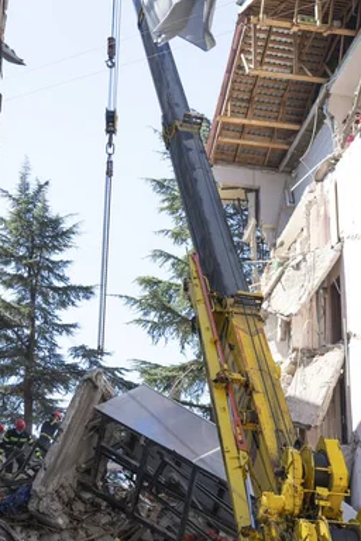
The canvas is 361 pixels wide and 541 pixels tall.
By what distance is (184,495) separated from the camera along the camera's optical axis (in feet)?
58.7

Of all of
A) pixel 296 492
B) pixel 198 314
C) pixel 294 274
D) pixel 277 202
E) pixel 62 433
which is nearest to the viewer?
pixel 296 492

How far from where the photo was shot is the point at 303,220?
2532cm

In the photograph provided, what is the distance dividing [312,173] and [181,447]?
35.6ft

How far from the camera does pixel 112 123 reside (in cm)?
2130

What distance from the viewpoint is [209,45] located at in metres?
13.8

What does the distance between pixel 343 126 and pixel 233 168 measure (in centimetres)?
555

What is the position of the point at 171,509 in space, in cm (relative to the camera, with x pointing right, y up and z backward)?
(-16, -426, -1803)

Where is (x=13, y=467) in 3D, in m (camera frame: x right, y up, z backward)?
(-3.25, -3.82, -19.66)

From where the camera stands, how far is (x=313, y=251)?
23.7 m

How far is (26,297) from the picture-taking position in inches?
1341

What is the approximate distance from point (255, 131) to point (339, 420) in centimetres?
976

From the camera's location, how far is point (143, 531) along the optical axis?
1791cm

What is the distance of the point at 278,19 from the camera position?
79.0 ft

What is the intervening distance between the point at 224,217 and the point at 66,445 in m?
5.45

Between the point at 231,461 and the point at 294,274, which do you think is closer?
the point at 231,461

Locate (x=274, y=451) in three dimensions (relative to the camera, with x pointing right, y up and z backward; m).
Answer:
(1.08, -2.08, -11.62)

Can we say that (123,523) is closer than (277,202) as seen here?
Yes

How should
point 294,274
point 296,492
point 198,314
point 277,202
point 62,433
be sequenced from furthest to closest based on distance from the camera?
point 277,202, point 294,274, point 62,433, point 198,314, point 296,492

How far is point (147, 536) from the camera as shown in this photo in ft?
58.7

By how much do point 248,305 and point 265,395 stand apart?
61.2 inches

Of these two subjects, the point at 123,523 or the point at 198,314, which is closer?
the point at 198,314

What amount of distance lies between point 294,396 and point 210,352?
9604 mm
